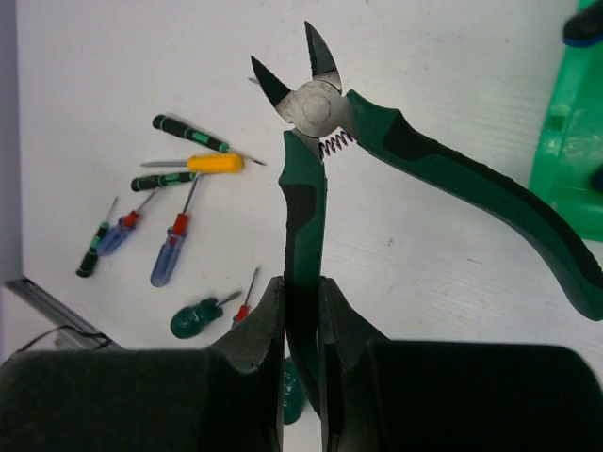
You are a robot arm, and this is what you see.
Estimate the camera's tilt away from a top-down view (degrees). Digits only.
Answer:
33
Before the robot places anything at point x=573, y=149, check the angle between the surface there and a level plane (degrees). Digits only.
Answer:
5
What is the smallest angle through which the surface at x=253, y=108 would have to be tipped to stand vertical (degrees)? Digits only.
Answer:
90
